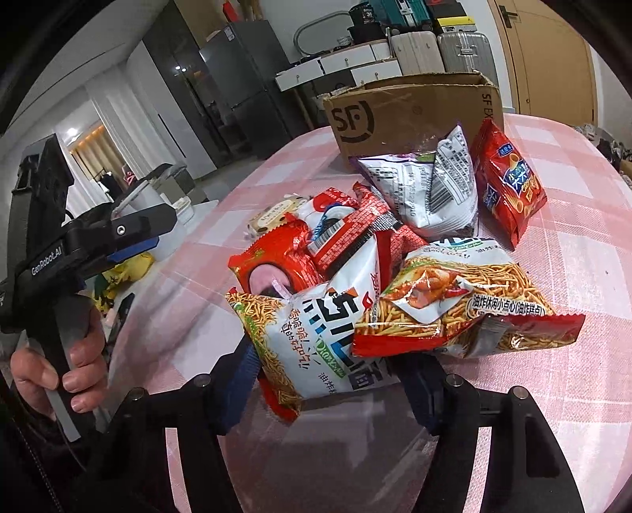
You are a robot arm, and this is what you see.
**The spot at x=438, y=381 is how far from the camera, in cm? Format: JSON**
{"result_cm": 7.4}

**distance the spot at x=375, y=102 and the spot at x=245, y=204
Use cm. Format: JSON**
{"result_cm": 29.5}

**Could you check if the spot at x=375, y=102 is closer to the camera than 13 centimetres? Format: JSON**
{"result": false}

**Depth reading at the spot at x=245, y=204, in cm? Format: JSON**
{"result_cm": 42.9}

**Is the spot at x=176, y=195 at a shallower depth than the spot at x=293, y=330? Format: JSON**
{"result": false}

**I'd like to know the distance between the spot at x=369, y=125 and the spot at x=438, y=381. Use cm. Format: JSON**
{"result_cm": 31.1}

